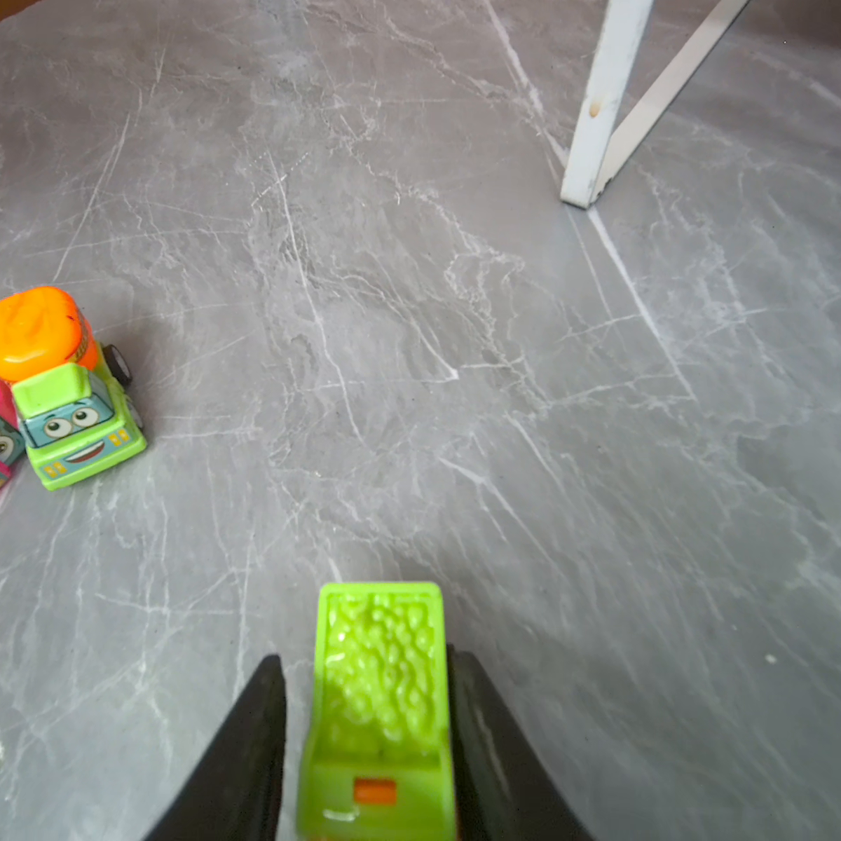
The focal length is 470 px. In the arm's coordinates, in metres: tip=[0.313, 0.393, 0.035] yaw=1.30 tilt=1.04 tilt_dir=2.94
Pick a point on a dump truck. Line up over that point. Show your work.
Dump truck: at (380, 699)
Going straight down, the gripper lands at: (361, 675)
Gap right in the image: about 0.005 m
Gap up in the image: about -0.004 m
Image right, in the arm's axes = (cos(yaw), sin(yaw)) = (cos(1.30), sin(1.30)) = (0.267, 0.964)
Image up, in the arm's axes = (-sin(yaw), cos(yaw)) = (-0.964, 0.267)
Move = gap right * image right + gap up * image up = 0.005 * (0.267, 0.964) + (-0.004) * (-0.964, 0.267) = (0.005, 0.004) m
Target = tip + move = (0.313, 0.393) + (0.005, 0.004) = (0.318, 0.397) m
Length of the move = sqrt(0.005^2 + 0.004^2) = 0.006 m
Lined up to begin with (within 0.02 m)? 0.006 < 0.02, so yes
